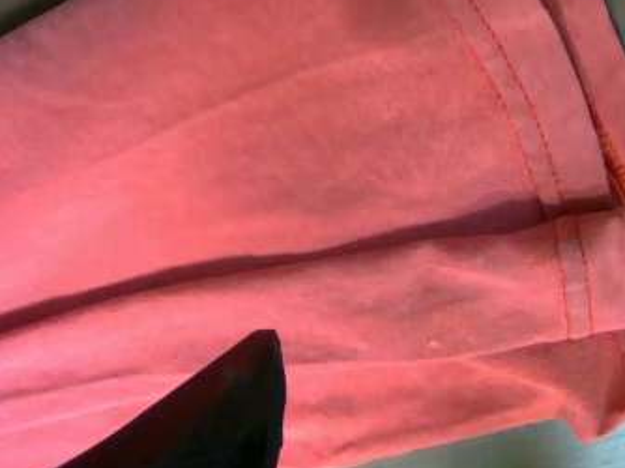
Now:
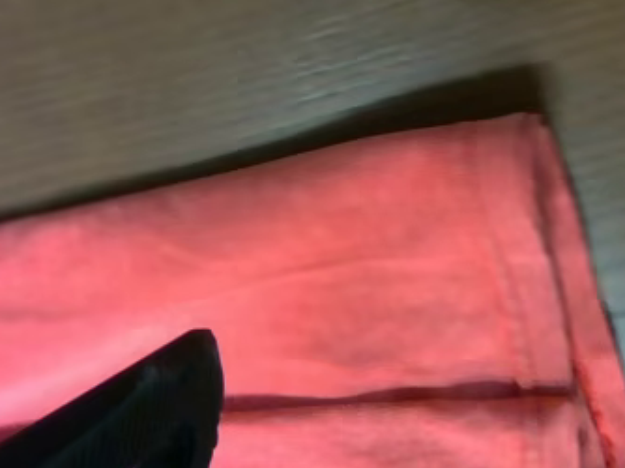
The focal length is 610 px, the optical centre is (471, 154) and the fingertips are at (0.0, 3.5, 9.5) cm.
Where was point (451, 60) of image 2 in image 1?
out of view
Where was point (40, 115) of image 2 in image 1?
out of view
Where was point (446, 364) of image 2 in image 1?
[445, 189]
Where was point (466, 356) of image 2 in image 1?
[468, 175]
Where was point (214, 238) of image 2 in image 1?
[99, 71]
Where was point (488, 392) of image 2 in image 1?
[507, 221]
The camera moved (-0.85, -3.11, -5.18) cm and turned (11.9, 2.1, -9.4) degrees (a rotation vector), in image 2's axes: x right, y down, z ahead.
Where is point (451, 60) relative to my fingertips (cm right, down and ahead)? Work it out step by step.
In image 1: out of view, so can't triangulate
Depth ≈ 17.8 cm
Right of the camera = (x - centre x) × depth / focal length = (451 - 471) × 17.8 / 610 = -0.6 cm
Down from the camera = (y - centre y) × depth / focal length = (60 - 154) × 17.8 / 610 = -2.7 cm
Offset = (right, down, depth) - fingertips = (-0.6, -2.7, 17.8) - (0.0, 3.5, 9.5) = (-0.6, -6.2, 8.3) cm
If I closed now, would that point be between the fingertips? no
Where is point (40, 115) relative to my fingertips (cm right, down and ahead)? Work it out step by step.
In image 1: out of view, so can't triangulate
Depth ≈ 19.3 cm
Right of the camera ≈ -13.8 cm
Down from the camera ≈ -1.3 cm
Offset = (right, down, depth) - fingertips = (-13.8, -1.3, 19.3) - (0.0, 3.5, 9.5) = (-13.8, -4.8, 9.8) cm
If I closed now, would that point be between the fingertips? no
